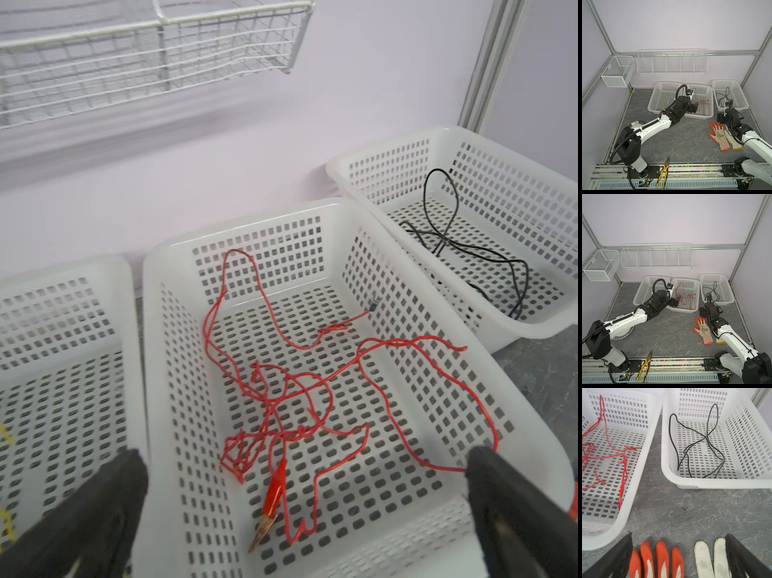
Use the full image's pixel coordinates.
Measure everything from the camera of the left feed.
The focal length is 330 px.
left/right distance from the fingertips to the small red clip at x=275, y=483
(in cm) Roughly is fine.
2 cm to the left
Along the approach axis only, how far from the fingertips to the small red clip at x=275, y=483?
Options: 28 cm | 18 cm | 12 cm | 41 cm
12 cm
